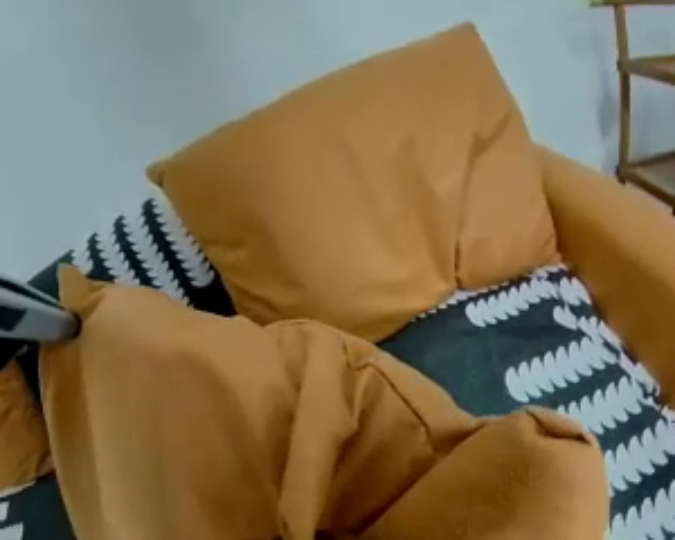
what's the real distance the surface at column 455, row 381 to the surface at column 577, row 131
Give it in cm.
approximately 66.3cm
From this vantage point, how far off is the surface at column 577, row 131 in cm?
approximately 69.1cm
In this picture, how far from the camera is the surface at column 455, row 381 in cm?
approximately 39.8cm
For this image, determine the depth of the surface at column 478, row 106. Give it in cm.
approximately 45.0cm
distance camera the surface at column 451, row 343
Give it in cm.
approximately 44.8cm
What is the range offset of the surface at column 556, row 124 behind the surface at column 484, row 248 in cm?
approximately 20.1cm
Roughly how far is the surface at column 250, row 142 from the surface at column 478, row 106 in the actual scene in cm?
approximately 30.2cm
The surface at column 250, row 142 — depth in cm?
approximately 45.1cm
